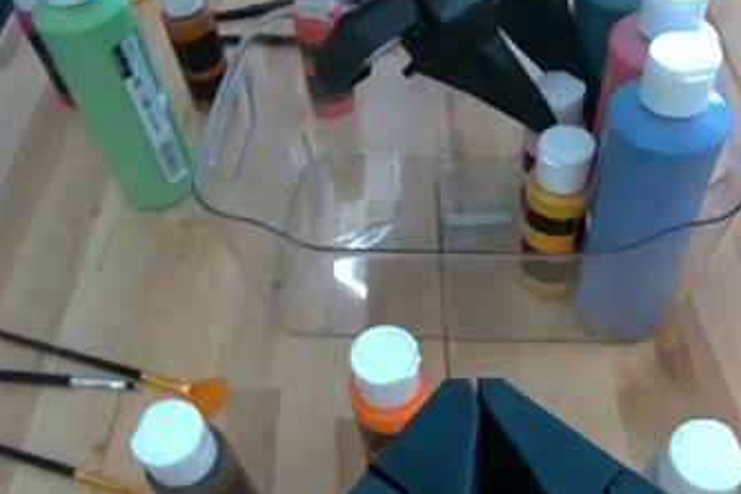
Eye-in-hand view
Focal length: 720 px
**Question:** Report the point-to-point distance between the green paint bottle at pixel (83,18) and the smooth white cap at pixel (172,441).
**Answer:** 23.5 centimeters or so.

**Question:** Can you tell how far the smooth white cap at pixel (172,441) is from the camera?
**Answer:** Somewhere near 26.2 centimeters.

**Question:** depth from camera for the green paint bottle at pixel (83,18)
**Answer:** The depth is 36.7 centimeters.

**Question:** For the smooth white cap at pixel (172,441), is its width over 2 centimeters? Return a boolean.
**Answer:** True

